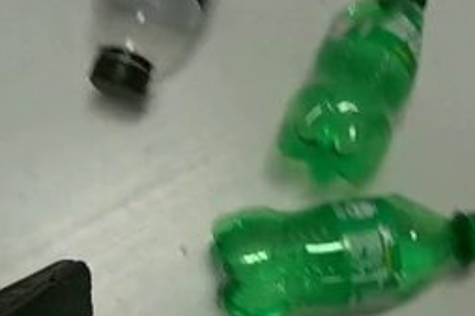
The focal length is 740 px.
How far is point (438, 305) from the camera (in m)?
0.447
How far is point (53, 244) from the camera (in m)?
0.400
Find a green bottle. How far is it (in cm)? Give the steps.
Pixel: (339, 118)
Opposite edges: (321, 51), (408, 94)
Span in pixels = √((408 − 321)² + (94 − 51)²) = 97 px
Real span ≈ 5.5 cm
Depth = focal length × real span ÷ span in pixels = 740 × 5.5 ÷ 97 = 42.0 cm
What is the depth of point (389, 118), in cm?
41.4
